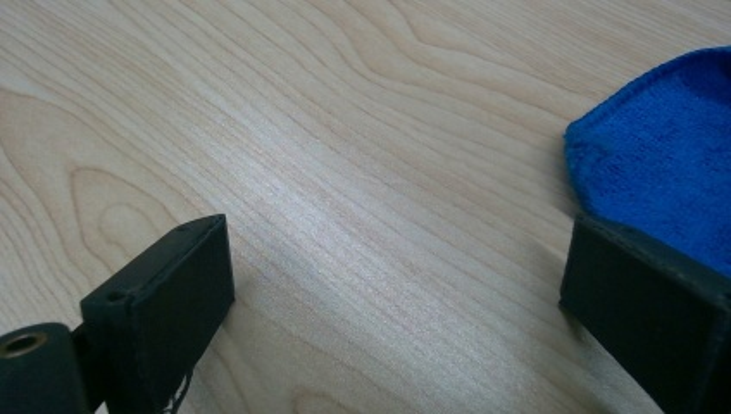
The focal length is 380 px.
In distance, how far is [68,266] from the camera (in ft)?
0.339

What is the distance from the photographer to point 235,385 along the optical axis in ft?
0.295

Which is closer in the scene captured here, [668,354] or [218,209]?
[668,354]

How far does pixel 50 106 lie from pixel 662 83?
0.211 metres

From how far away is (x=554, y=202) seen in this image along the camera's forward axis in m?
0.111

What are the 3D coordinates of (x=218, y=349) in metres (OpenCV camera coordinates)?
(-0.037, 0.036, 0.094)

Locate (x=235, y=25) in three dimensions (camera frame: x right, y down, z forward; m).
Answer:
(-0.052, -0.073, 0.150)

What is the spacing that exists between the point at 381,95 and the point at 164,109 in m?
0.076

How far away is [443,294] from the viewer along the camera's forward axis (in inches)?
3.91

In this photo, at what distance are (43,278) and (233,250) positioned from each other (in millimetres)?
51

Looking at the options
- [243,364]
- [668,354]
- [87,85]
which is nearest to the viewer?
[668,354]

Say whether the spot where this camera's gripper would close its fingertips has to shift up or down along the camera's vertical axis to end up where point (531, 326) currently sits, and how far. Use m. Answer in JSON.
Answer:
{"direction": "down", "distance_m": 0.024}

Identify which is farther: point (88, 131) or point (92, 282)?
point (88, 131)

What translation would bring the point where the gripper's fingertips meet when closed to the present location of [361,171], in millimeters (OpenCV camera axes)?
(-10, -17, 5)

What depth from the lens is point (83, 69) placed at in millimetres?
139

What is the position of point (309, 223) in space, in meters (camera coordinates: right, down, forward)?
(-0.016, 0.005, 0.109)

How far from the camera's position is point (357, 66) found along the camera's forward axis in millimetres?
138

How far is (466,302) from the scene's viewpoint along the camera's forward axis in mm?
98

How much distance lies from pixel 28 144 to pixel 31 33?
58 mm

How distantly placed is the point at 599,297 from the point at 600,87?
0.091 metres

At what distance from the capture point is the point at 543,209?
110 mm

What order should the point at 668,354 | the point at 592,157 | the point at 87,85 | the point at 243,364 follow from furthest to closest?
the point at 87,85, the point at 592,157, the point at 243,364, the point at 668,354

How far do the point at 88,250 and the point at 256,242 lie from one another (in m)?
0.048

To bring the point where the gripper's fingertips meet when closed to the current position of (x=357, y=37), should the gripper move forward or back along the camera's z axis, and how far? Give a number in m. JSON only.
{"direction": "forward", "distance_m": 0.033}

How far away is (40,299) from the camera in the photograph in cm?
9.9

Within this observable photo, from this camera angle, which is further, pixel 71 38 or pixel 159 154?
pixel 71 38

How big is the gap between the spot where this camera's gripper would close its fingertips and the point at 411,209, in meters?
0.008
